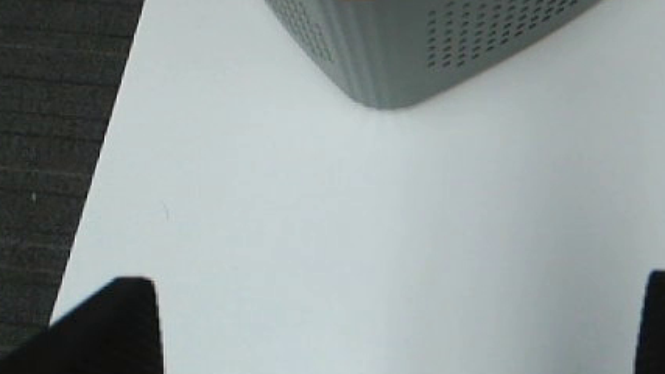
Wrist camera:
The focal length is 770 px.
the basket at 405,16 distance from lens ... 37 cm
